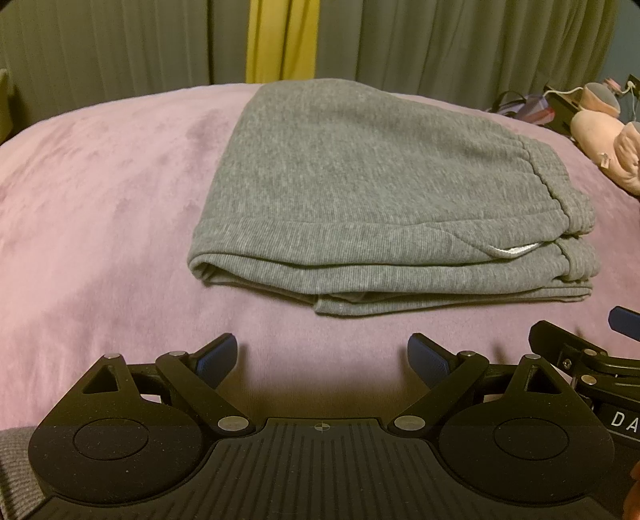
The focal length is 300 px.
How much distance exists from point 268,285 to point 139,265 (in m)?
0.117

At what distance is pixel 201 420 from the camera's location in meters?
0.062

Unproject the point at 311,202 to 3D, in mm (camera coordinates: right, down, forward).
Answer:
(-9, -46, 208)

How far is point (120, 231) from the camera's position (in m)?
0.227

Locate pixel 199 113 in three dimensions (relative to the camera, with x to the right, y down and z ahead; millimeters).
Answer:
(-175, -215, 353)

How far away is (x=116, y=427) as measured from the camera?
51mm

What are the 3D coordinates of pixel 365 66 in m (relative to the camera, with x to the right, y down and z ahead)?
(0.163, -0.793, 0.985)

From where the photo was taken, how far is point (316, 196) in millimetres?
212

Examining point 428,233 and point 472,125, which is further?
point 472,125

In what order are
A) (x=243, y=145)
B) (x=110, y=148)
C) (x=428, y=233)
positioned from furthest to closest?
(x=110, y=148)
(x=243, y=145)
(x=428, y=233)

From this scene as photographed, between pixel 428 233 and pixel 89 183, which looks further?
pixel 89 183

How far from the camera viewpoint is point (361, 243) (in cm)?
18.6

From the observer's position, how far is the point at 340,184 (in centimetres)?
21.9

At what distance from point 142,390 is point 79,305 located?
0.167 metres

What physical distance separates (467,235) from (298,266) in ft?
0.378

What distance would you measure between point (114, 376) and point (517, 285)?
241 mm

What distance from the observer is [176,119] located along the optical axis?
0.345 meters

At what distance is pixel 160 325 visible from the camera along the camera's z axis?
0.618ft

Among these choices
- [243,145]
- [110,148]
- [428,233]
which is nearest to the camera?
[428,233]

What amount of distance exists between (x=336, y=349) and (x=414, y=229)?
0.096 meters

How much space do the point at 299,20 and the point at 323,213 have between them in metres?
1.062

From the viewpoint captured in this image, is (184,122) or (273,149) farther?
(184,122)

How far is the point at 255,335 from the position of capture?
7.77 inches
